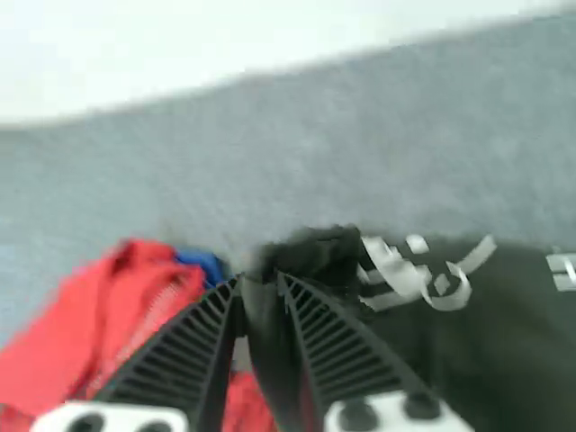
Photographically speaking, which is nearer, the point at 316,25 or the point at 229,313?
the point at 229,313

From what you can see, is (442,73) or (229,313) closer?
(229,313)

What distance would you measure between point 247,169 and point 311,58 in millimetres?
104

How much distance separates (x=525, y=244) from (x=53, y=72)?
14.76 inches

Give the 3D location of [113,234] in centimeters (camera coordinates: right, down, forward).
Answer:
(-11.2, 1.5, 27.7)

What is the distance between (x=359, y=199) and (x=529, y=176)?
103mm

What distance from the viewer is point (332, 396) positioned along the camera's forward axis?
8.1cm

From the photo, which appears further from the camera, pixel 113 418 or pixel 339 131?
pixel 339 131

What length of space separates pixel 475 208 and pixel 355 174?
0.074 m

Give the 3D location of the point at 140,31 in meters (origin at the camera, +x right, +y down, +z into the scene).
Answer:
(-0.113, -0.148, 0.337)

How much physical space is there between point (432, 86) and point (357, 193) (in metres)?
0.098

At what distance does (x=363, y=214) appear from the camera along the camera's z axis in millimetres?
254

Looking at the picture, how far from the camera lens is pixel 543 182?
0.812 feet

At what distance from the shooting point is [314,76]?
303mm

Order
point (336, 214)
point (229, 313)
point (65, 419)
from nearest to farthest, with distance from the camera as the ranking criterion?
point (65, 419), point (229, 313), point (336, 214)

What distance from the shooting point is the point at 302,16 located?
0.327 meters

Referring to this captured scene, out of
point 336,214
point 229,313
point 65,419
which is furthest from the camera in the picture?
point 336,214

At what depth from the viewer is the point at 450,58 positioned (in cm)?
29.5

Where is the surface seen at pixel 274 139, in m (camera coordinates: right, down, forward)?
(-0.004, -0.051, 0.285)

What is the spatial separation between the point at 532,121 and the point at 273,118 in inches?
6.71

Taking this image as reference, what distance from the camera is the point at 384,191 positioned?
0.259 metres

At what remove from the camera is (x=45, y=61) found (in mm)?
344

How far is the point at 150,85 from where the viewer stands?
335 millimetres
